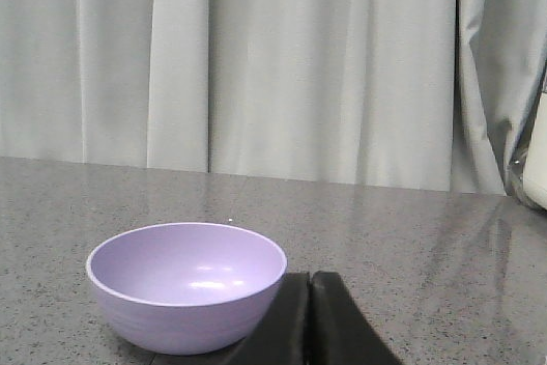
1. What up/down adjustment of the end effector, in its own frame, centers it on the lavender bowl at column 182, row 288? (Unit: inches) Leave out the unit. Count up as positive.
-5.9
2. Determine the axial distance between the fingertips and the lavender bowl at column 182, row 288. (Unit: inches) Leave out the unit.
9.6
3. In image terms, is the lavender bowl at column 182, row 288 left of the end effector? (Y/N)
Y
